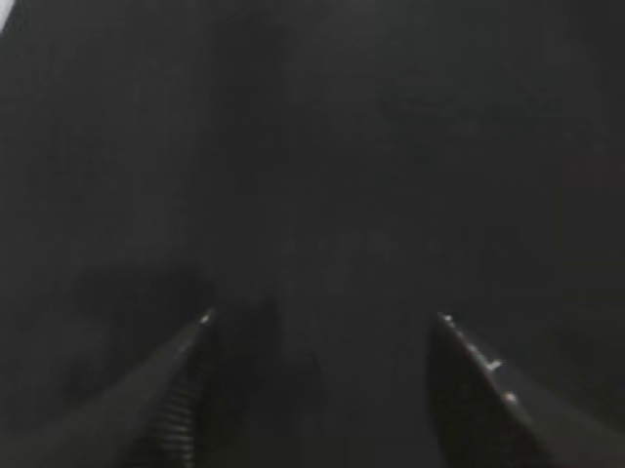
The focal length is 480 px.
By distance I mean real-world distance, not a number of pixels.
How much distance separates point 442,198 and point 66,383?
27.7cm

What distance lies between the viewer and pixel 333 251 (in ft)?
1.10

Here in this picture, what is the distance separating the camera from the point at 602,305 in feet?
1.06

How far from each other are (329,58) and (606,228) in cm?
25.9

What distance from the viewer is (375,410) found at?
0.29m

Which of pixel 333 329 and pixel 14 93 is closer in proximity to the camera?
pixel 333 329

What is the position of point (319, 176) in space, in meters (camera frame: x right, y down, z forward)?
(0.006, -0.031, 0.364)

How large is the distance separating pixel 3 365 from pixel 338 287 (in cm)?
20.9

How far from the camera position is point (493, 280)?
32.9 centimetres

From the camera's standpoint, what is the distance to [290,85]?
40.8cm

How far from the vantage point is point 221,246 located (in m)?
0.33

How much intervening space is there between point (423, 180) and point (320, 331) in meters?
0.14

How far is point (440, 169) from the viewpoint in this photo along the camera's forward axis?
37.2 cm

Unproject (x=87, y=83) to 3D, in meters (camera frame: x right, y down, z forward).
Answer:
(-0.186, -0.111, 0.400)

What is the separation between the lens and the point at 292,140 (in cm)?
38.0

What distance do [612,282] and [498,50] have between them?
8.91 inches

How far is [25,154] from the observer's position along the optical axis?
36.4 cm

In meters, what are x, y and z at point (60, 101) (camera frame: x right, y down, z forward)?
(-0.203, -0.094, 0.389)

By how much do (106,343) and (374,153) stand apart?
0.23 m
